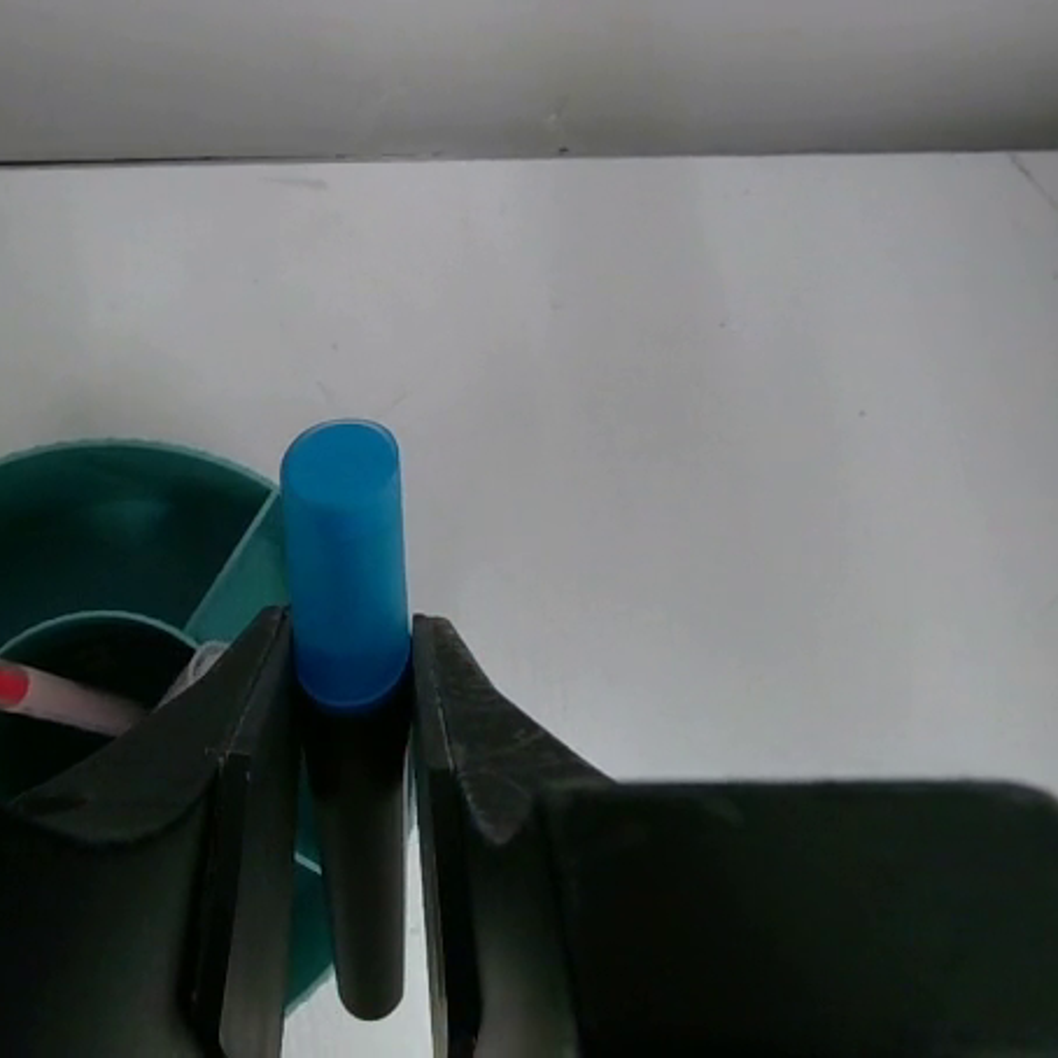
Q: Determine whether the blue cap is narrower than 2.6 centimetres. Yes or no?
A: Yes
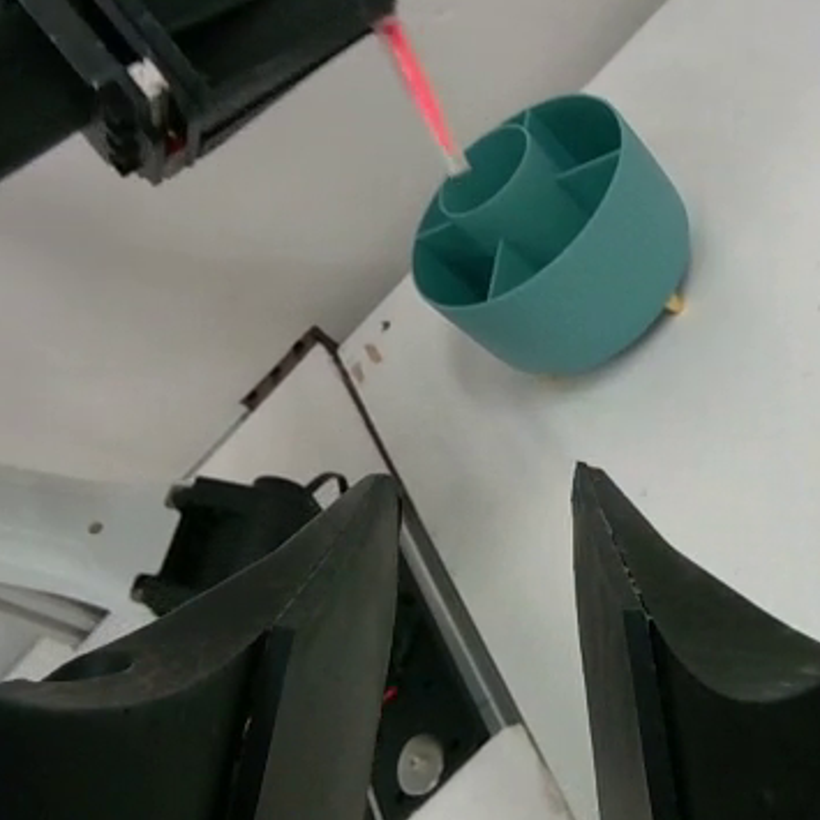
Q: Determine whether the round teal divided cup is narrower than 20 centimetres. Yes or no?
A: Yes
